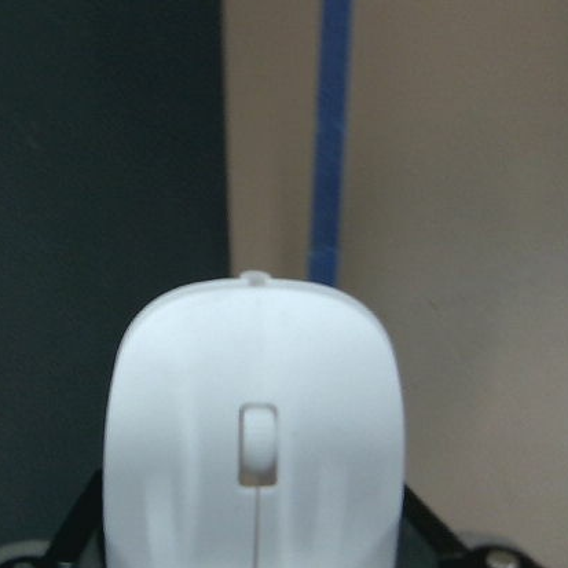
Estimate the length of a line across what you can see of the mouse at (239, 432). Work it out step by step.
Actual size ≈ 5.6 cm
Edge pixels: (105, 432), (403, 432)
Size in the image = 403 - 105 = 298 px
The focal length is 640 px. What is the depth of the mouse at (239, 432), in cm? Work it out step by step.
Depth = focal length × actual size / size in the image = 640 × 5.6 / 298 = 12.0 cm
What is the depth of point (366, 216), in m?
0.204
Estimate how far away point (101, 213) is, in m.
0.202
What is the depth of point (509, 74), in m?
0.197
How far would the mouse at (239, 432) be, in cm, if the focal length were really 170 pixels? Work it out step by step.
Depth = focal length × actual size / size in the image = 170 × 5.6 / 298 = 3.2 cm
